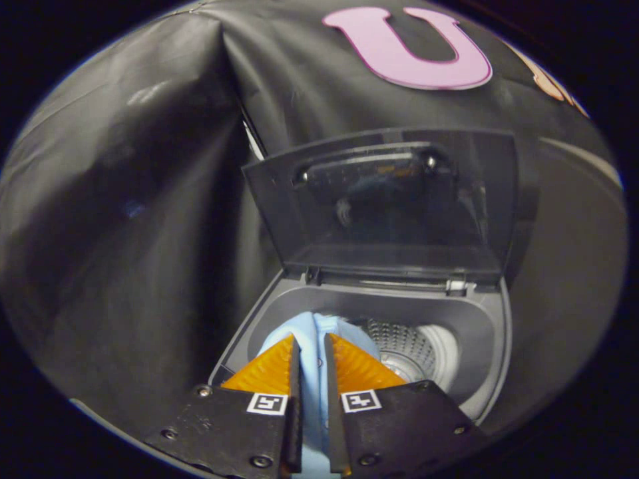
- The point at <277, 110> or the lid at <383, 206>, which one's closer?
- the lid at <383, 206>
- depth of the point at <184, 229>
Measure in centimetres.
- roughly 32.1 centimetres
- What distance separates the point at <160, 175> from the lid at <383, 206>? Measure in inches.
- roughly 13.5 inches
